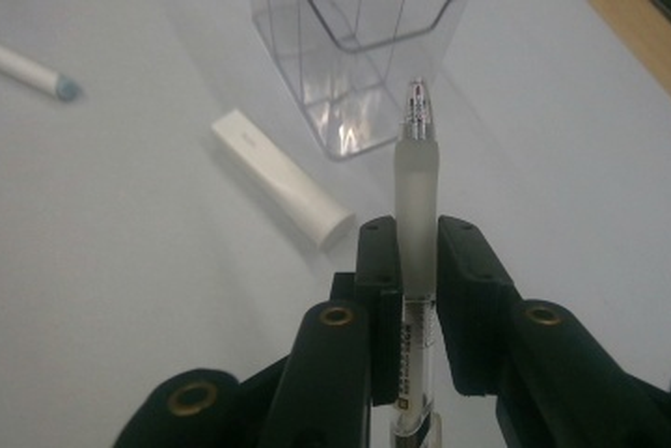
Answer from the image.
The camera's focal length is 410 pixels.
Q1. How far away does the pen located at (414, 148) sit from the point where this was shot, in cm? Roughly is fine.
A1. 9 cm

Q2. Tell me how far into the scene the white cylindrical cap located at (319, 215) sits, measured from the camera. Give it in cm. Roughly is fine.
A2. 20 cm

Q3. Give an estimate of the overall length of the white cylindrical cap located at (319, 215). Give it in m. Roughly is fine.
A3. 0.09 m

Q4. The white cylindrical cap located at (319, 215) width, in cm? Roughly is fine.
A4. 2 cm

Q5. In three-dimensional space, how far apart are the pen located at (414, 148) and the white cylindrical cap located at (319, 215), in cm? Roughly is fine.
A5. 12 cm

